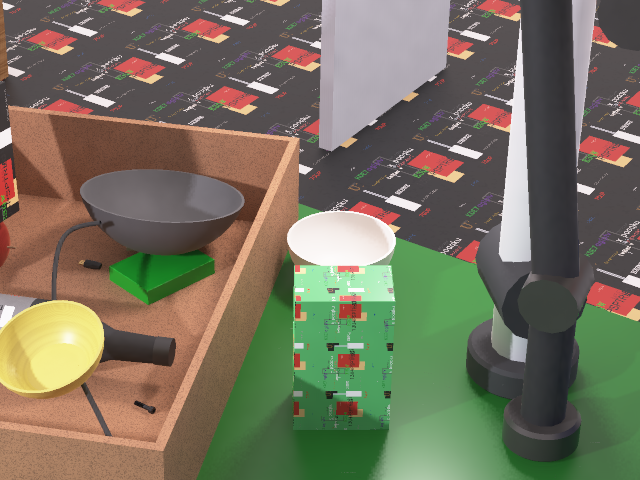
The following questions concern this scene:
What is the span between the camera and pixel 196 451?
66.92 inches

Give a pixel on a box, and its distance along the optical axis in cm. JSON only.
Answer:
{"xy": [342, 347], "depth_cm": 173.0}

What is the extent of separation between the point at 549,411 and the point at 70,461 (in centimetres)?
47.6

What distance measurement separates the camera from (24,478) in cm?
161.0

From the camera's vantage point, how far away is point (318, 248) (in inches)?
80.66

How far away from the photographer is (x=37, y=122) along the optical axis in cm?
211.0

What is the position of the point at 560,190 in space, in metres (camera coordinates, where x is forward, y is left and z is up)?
(1.603, -0.220, 0.045)

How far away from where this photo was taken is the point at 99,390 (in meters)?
1.829

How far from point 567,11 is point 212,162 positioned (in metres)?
0.670

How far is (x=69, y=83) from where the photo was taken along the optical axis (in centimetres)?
417.6

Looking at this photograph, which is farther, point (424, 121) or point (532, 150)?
point (424, 121)

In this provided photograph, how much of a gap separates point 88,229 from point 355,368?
19.50 inches

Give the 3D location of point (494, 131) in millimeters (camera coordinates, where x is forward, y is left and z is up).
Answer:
(4013, -400, 249)

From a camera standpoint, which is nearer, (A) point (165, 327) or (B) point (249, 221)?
(A) point (165, 327)

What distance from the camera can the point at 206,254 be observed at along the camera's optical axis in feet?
6.754

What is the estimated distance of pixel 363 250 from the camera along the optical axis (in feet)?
6.720

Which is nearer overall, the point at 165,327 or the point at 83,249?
the point at 165,327

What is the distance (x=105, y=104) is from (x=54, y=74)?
0.673 feet
